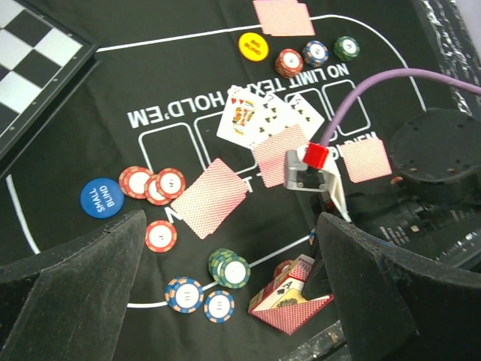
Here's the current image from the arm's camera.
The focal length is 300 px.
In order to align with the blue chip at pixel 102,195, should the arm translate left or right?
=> Should be left.
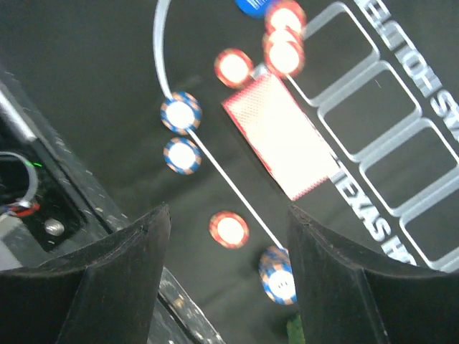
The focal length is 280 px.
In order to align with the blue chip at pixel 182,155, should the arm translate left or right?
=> Should be left.
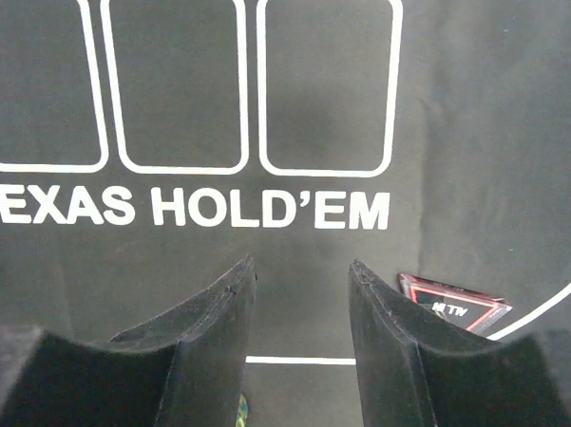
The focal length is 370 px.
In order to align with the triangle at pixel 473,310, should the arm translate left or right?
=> Should be right.
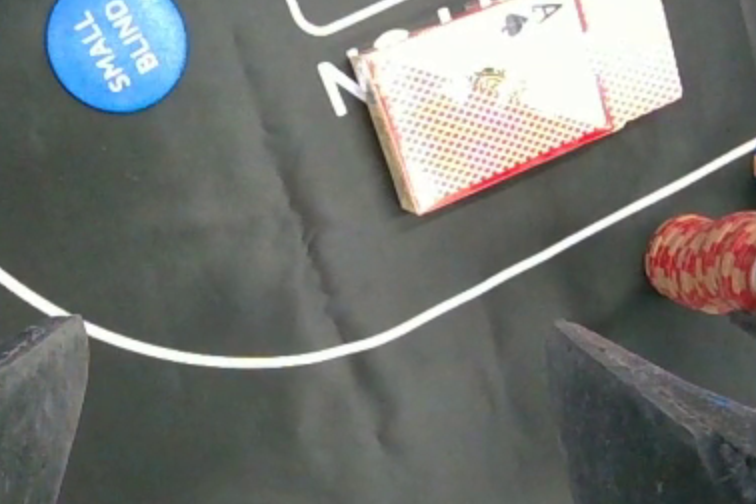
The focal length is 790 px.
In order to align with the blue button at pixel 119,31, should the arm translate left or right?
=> Should be left.
